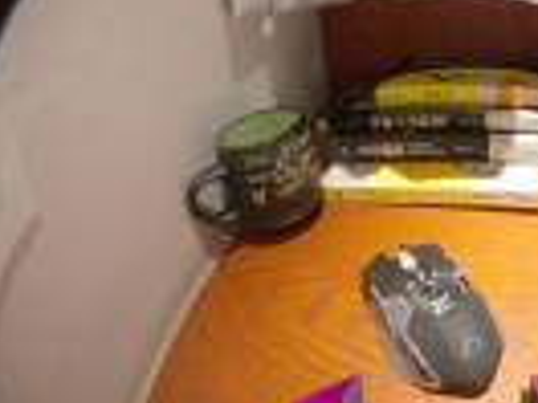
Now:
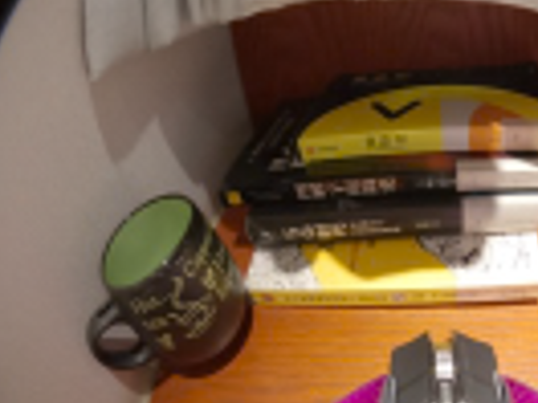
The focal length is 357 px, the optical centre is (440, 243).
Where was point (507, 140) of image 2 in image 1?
[523, 98]
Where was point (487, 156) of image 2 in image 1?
[508, 108]
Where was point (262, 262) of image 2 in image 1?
[337, 171]
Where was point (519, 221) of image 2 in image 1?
[530, 153]
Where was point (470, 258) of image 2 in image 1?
[492, 175]
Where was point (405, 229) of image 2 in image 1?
[447, 153]
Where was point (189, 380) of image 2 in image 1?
[258, 248]
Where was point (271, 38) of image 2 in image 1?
[352, 25]
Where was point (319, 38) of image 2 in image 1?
[391, 29]
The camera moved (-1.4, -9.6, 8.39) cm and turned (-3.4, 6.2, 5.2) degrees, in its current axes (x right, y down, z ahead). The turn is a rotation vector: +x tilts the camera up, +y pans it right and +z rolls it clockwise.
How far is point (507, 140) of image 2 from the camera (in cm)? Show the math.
Same point in image 1: (523, 98)
Lens distortion: too large to triangulate
Depth ~ 23.8 cm
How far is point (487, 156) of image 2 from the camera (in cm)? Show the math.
Same point in image 1: (508, 108)
Lens distortion: too large to triangulate
Depth ~ 24.1 cm
